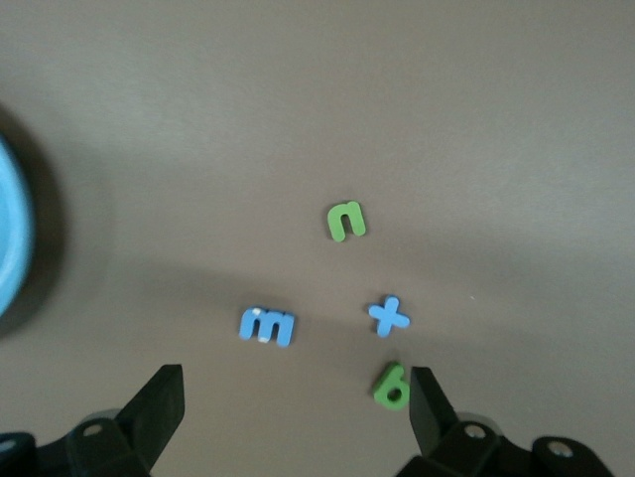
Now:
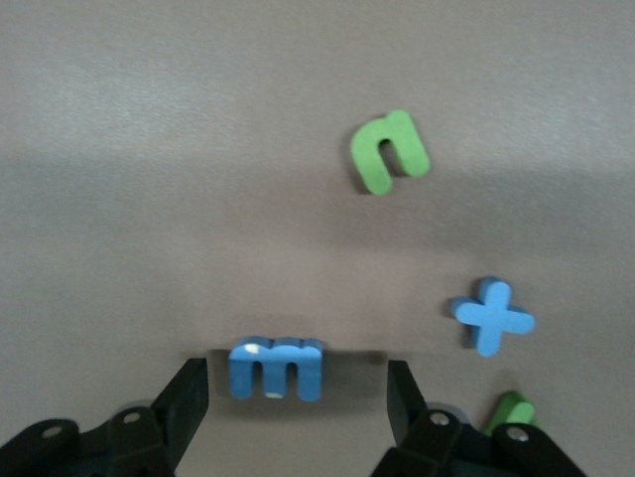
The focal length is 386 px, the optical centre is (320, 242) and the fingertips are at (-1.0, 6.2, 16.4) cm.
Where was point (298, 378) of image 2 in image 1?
[278, 332]
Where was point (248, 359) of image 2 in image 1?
[252, 317]
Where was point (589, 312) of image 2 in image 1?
[441, 321]
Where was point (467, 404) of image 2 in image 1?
[369, 365]
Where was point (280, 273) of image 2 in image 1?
[279, 273]
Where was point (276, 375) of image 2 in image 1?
[266, 329]
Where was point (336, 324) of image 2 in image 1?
[304, 306]
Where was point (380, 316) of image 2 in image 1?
[329, 306]
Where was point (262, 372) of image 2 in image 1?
[259, 326]
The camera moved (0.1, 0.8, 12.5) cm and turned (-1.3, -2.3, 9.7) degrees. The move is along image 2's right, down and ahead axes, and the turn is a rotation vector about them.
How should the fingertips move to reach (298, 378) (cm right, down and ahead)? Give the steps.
Same point in image 1: (278, 332)
Lens distortion: small
Corrected for the turn = (278, 332) rotated by (1.3, 2.3, -9.7) degrees = (309, 327)
Disparity in y = 327 - 378 = -51 px
Pixels from centre = 327 - 242 = 85 px
Depth = (focal length * move down - pixels from centre * move ahead) / disparity = (386 * 0.8 - 85 * 12.5) / (-51) = (308.8 - 1062.5) / (-51) = -753.7 / (-51) = 14.8 cm
Right of the camera = (x - centre x) * depth / focal length = (298 - 320) * 14.8 / 386 = -0.8 cm
Down from the camera = (y - centre y) * depth / focal length = (378 - 242) * 14.8 / 386 = 5.2 cm
Offset = (right, down, depth) - fingertips = (-0.8, 5.2, 14.8) - (-1.0, 6.2, 16.4) = (0.2, -1.0, -1.6) cm
If I closed now, would that point be between the fingertips? maybe
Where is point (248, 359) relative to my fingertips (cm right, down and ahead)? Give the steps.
Same point in image 1: (252, 317)
Lens distortion: small
Corrected for the turn = (252, 317) rotated by (1.3, 2.3, -9.7) degrees = (281, 317)
Disparity in y = 317 - 359 = -42 px
Pixels from centre = 317 - 242 = 75 px
Depth = (focal length * move down - pixels from centre * move ahead) / disparity = (386 * 0.8 - 75 * 12.5) / (-42) = (308.8 - 937.5) / (-42) = -628.7 / (-42) = 15.0 cm
Right of the camera = (x - centre x) * depth / focal length = (248 - 320) * 15.0 / 386 = -2.8 cm
Down from the camera = (y - centre y) * depth / focal length = (359 - 242) * 15.0 / 386 = 4.5 cm
Offset = (right, down, depth) - fingertips = (-2.8, 4.5, 15.0) - (-1.0, 6.2, 16.4) = (-1.8, -1.7, -1.4) cm
If I closed now, would that point be between the fingertips? no
